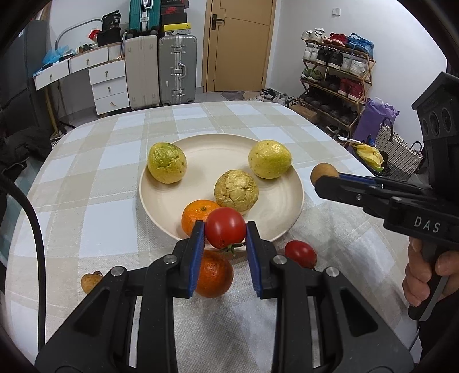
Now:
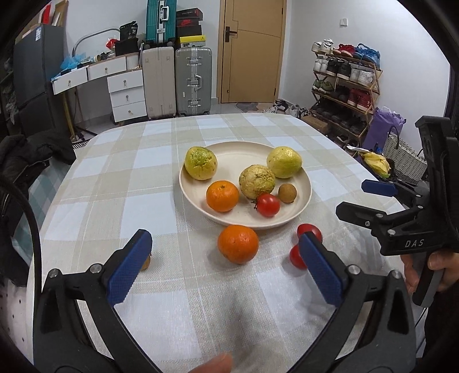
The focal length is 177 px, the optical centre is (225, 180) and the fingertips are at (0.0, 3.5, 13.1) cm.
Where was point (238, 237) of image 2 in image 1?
[204, 272]
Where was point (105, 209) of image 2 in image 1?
[66, 220]
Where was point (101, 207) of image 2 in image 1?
[63, 218]
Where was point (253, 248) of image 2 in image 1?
[225, 284]
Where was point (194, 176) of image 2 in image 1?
[159, 179]
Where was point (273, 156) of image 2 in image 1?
[256, 153]
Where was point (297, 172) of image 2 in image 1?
[286, 171]
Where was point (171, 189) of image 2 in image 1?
[134, 195]
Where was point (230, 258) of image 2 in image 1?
[198, 292]
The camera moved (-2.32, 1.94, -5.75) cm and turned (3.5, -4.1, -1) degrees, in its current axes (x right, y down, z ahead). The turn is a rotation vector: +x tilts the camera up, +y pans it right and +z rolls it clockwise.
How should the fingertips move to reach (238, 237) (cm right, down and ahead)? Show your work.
Same point in image 1: (204, 272)
Lens distortion: too large to triangulate
Estimated depth: about 18.5 cm
Right of the camera: about 1.5 cm
Down from the camera: about 6.3 cm
From the fingertips = (right, down, depth) - fingertips = (1.5, 6.3, 18.5) - (0.0, 3.5, 13.1) = (1.5, 2.8, 5.4) cm
Between the fingers? no
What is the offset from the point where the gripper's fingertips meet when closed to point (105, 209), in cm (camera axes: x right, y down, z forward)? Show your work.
Same point in image 1: (66, 220)
Lens distortion: too large to triangulate
Estimated depth: about 25.4 cm
Right of the camera: about -20.9 cm
Down from the camera: about 5.2 cm
From the fingertips = (right, down, depth) - fingertips = (-20.9, 5.2, 25.4) - (0.0, 3.5, 13.1) = (-20.9, 1.7, 12.3) cm
Between the fingers? no
